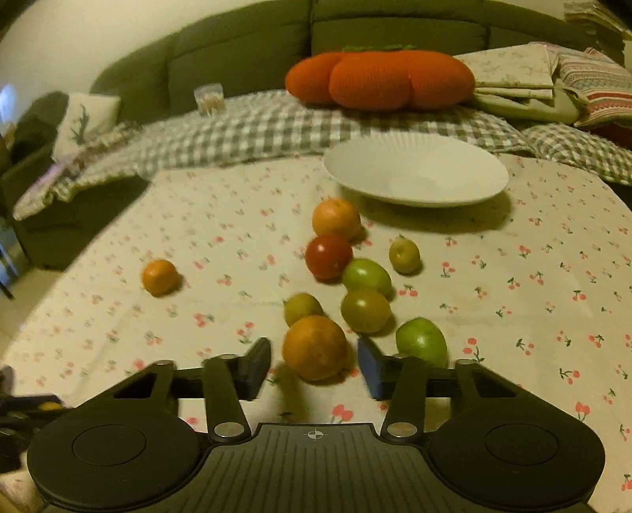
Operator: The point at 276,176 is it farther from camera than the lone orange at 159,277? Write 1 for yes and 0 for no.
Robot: 1
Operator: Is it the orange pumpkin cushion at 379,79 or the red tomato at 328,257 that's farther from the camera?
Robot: The orange pumpkin cushion
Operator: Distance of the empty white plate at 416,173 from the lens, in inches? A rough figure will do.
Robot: Around 14in
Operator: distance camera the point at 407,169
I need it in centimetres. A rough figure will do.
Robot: Around 36cm
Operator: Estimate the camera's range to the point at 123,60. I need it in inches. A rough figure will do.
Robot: Around 35in
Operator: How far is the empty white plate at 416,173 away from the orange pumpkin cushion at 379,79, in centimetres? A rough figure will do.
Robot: Around 17cm
